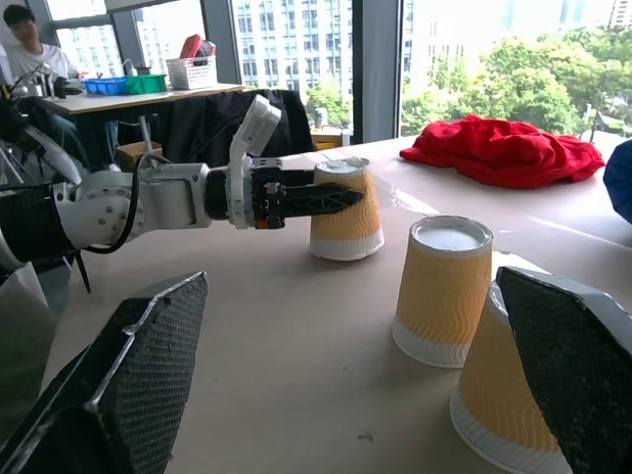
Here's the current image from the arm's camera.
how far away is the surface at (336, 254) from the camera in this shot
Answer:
Around 38.1 cm.
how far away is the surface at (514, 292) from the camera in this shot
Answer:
Around 9.4 cm.
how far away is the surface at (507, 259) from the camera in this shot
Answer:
Around 38.6 cm.
